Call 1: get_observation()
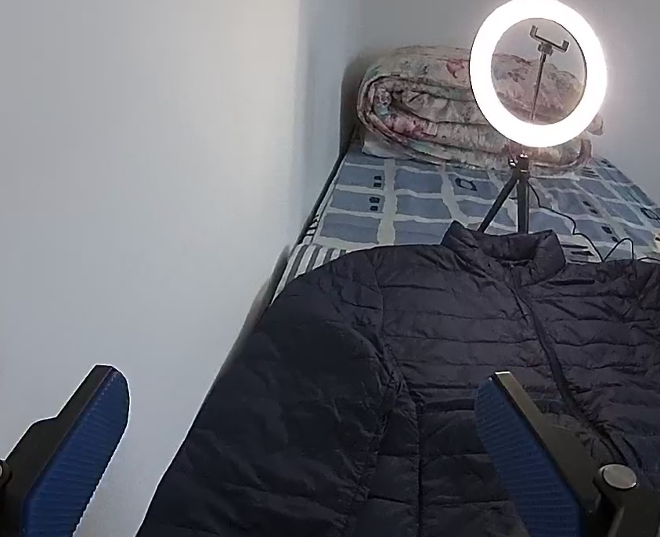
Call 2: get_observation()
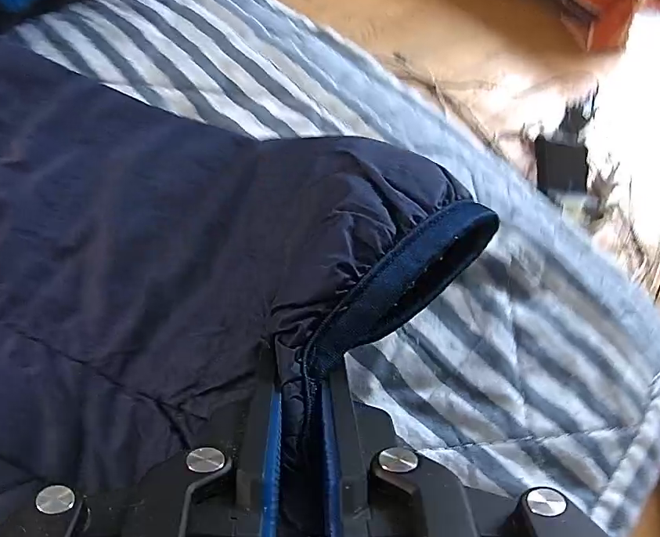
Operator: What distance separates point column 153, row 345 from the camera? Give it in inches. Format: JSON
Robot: {"value_in": 6.5}
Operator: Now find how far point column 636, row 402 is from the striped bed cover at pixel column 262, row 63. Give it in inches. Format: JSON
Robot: {"value_in": 11.5}
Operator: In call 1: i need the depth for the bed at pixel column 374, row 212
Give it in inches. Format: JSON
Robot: {"value_in": 41.3}
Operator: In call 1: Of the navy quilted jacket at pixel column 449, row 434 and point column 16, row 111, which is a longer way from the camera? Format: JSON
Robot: {"value": "navy quilted jacket at pixel column 449, row 434"}
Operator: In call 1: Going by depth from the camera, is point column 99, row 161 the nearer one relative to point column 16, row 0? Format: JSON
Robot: {"value": false}
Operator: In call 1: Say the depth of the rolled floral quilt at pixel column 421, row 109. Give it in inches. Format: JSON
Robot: {"value_in": 51.5}
